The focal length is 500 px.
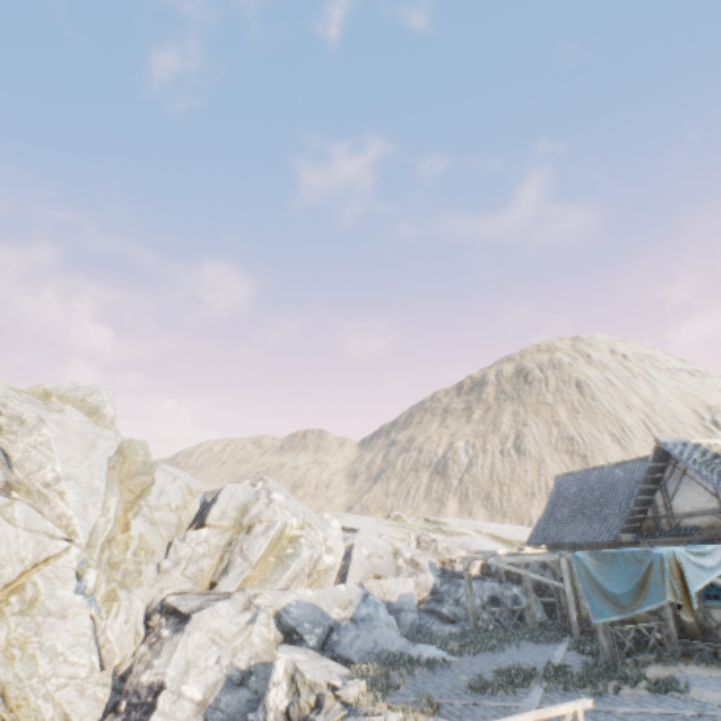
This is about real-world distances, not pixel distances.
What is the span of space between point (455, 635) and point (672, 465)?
1062 cm

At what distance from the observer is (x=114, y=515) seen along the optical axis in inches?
818

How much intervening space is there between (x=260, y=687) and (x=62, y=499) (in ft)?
33.1

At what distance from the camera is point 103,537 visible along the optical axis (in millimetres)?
19749

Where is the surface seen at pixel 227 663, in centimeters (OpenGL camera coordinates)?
(-447, -1015, -1671)

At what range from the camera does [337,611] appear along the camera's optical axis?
19.4m

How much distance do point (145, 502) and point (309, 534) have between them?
304 inches

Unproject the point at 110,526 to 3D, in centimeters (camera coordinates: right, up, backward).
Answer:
(-1013, -675, -2019)

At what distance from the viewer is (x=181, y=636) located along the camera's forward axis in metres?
17.1

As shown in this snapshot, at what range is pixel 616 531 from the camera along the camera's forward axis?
61.4 ft

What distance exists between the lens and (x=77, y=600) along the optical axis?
56.1 feet

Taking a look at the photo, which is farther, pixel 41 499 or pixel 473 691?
pixel 41 499

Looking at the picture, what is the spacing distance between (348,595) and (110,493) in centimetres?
1107

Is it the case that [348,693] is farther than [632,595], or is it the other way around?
[632,595]

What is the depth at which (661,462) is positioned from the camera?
17.0 metres

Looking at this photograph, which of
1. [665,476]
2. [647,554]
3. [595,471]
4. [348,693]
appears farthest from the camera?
[595,471]

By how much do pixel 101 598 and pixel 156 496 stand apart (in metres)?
6.42

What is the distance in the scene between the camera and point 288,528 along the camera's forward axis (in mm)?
23892

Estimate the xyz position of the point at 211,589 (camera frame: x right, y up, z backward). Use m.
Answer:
(-5.92, -9.11, -19.83)

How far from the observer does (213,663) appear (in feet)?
54.4

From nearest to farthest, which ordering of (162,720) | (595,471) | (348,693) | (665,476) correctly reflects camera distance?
(348,693) < (162,720) < (665,476) < (595,471)

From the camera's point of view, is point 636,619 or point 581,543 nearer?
point 636,619

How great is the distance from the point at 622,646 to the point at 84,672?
17337 mm
